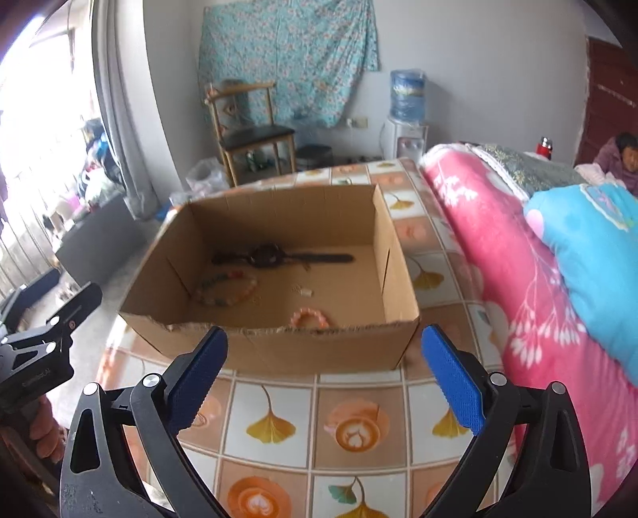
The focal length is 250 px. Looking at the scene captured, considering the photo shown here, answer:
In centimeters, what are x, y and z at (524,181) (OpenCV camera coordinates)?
(48.0, -19.7, 42.5)

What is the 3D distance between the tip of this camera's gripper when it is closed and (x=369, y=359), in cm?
11.9

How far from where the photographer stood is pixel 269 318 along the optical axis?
315 millimetres

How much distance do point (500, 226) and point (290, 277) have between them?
1.275 feet

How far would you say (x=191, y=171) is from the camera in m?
1.47

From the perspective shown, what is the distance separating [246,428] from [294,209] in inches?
11.82

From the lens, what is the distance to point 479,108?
143.6cm

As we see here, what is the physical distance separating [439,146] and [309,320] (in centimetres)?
64.2

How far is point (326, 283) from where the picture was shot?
35.1 cm

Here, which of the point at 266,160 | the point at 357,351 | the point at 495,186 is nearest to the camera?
the point at 357,351

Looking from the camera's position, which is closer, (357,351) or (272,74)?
(357,351)

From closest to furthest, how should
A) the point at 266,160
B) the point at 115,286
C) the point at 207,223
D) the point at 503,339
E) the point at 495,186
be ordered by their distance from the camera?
the point at 503,339, the point at 207,223, the point at 495,186, the point at 115,286, the point at 266,160

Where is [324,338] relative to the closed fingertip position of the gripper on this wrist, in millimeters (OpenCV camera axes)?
(-2, 24, 58)

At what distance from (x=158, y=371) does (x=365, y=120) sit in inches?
76.57

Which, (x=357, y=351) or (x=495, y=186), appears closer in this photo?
(x=357, y=351)

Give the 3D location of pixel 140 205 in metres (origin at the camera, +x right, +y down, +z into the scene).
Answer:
(-1.386, -0.430, 1.416)

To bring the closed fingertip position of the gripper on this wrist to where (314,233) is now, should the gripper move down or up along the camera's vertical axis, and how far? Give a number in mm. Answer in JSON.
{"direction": "up", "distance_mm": 82}

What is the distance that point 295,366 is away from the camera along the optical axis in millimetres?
241

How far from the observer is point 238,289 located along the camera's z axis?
35.1cm

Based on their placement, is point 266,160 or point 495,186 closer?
point 495,186

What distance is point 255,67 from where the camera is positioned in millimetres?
1333

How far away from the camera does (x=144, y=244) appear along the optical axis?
1273 mm

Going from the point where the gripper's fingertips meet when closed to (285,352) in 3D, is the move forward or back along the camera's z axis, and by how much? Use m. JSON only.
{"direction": "forward", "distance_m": 0.082}

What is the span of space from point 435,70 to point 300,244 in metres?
1.89

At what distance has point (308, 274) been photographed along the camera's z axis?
366 millimetres

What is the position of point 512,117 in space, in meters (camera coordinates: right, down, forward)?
(1.646, -1.284, 1.403)

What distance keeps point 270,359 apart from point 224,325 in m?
0.12
